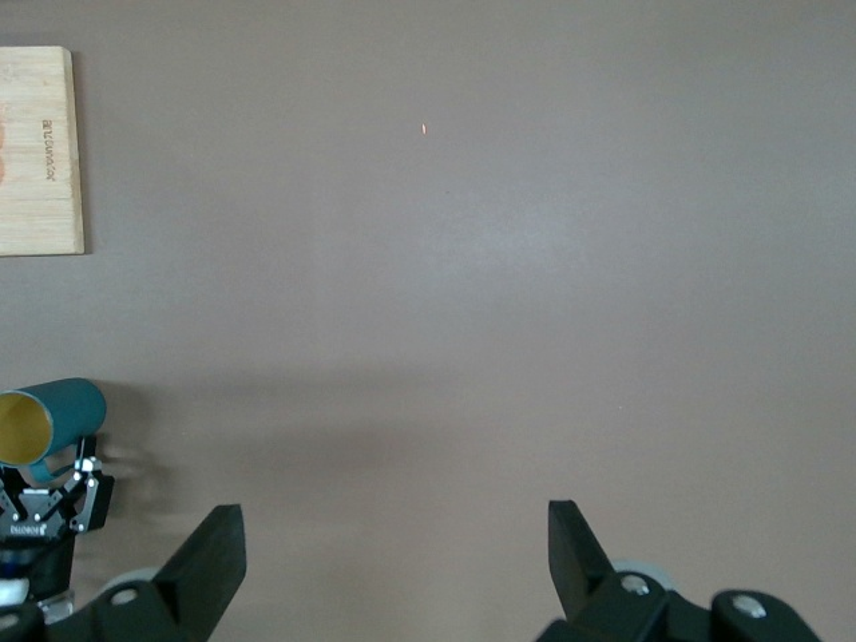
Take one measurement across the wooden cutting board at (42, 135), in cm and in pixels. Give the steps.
Actual span ~ 23.6 cm
Edge pixels: (42, 47), (42, 253)
Apparent span = 253 - 47 = 206 px
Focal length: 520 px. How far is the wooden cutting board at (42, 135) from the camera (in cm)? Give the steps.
Distance = focal length * actual span / apparent span = 520 * 23.6 / 206 = 59.6 cm
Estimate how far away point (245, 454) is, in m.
0.638
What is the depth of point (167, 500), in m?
0.643
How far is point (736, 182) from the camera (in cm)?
61.5
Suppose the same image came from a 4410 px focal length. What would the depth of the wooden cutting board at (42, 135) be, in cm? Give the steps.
Distance = focal length * actual span / apparent span = 4410 * 23.6 / 206 = 505.2 cm
